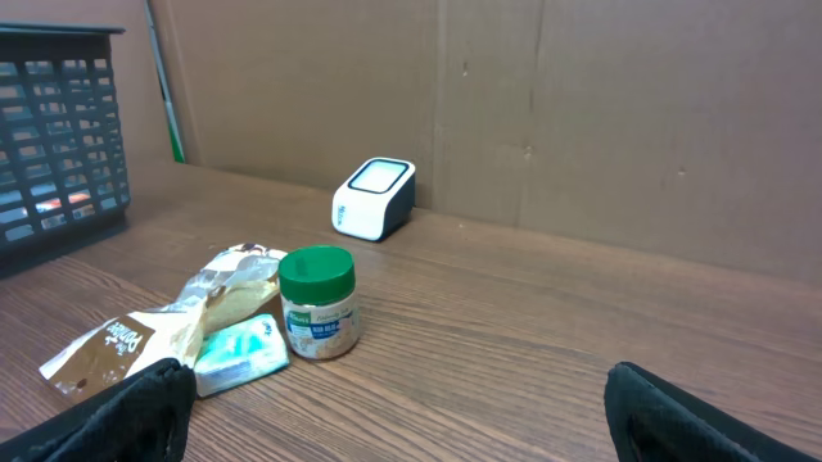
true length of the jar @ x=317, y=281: 101 mm
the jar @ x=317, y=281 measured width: 63 mm
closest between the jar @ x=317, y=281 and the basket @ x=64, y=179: The jar
